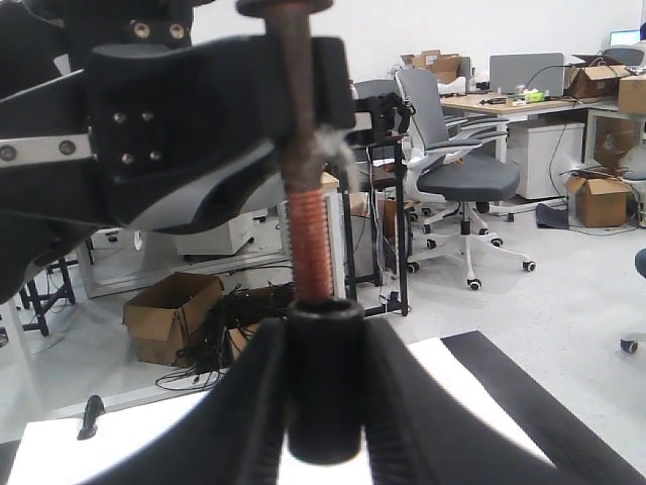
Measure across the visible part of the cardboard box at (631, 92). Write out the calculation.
Actual span ≈ 21.9 cm
Edge pixels: (631, 76), (631, 113)
Apparent span = 113 - 76 = 37 px
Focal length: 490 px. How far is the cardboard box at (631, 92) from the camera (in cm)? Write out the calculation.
Depth = focal length × actual span / apparent span = 490 × 21.9 / 37 = 290.0 cm
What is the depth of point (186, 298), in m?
2.317
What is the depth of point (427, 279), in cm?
267.6
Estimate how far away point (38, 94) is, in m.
0.147
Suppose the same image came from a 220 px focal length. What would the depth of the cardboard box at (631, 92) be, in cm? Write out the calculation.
Depth = focal length × actual span / apparent span = 220 × 21.9 / 37 = 130.2 cm
